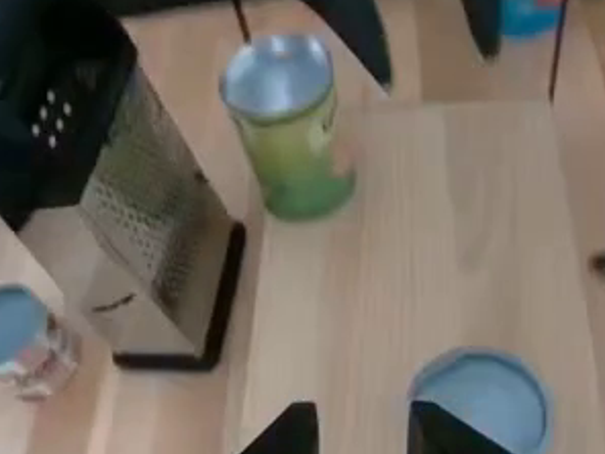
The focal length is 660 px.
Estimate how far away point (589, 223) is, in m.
0.454
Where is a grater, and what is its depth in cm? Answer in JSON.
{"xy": [54, 133], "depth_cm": 30.6}
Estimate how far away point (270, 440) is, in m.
0.088
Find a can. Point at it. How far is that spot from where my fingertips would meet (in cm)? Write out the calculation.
Where the fingertips would meet: pixel (359, 427), depth ≈ 11.0 cm
Can: pixel (276, 82), depth ≈ 38.0 cm
Forward = object depth - fingertip depth = 38.0 - 11.0 = 27.0 cm
Right of the fingertips ≈ -2.2 cm
Down from the fingertips ≈ -15.0 cm
Straight-line distance = √(forward² + right² + down²) = √(27.0² + (-2.2)² + (-15.0)²) = 31.0 cm
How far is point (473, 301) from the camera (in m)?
0.392
